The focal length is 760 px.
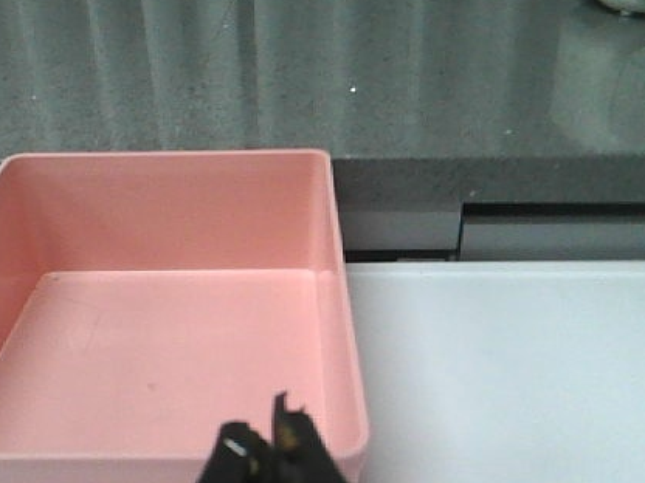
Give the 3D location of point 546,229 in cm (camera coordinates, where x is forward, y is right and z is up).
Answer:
(62.8, 17.7, 0.9)

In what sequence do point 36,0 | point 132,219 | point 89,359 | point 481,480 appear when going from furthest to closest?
1. point 36,0
2. point 132,219
3. point 89,359
4. point 481,480

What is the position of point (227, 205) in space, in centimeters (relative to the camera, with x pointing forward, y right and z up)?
(57.5, -7.2, 2.8)

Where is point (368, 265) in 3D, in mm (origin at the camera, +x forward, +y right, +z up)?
(618, 36, -19)

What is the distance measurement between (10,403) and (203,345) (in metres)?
0.130

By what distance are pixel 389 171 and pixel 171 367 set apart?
22.5cm

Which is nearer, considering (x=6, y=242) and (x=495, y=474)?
(x=495, y=474)

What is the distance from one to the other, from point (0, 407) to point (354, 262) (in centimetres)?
30.3

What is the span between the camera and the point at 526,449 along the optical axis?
17.57 inches

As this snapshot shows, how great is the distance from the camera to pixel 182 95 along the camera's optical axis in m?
0.709

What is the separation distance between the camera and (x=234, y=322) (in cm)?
54.1

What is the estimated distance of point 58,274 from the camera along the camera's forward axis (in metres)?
0.591

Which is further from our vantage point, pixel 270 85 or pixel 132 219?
pixel 270 85

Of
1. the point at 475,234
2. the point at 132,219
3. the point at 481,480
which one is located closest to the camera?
the point at 481,480

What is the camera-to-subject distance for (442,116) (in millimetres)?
664

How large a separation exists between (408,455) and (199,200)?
24.8 centimetres

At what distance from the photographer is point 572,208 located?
0.625 metres

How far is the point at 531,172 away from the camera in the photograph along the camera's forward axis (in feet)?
1.948

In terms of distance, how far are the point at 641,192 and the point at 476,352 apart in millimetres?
192

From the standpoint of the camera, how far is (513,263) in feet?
2.051

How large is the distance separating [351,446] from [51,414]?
8.83 inches

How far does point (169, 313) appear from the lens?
1.798 feet

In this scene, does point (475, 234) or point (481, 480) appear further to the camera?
point (475, 234)
